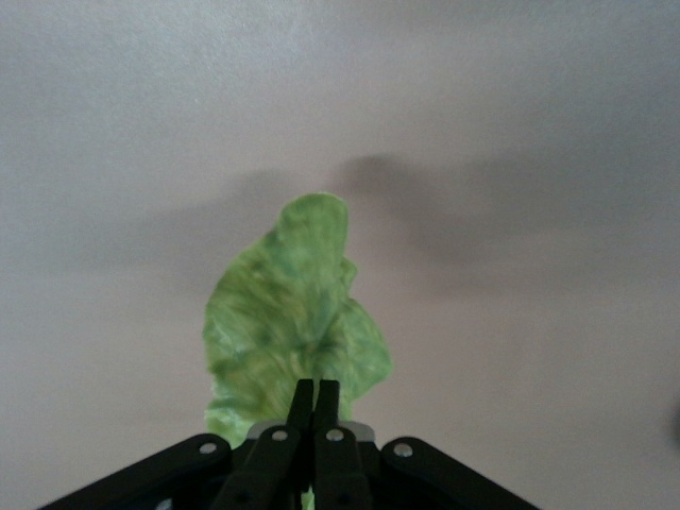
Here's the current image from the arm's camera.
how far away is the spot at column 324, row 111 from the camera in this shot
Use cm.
24.1
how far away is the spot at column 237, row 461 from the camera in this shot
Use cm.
11.1
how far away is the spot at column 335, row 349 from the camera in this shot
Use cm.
16.3
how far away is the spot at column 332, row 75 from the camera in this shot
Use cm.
23.1
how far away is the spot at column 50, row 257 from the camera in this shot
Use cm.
30.4
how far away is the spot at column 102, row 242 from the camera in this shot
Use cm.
29.5
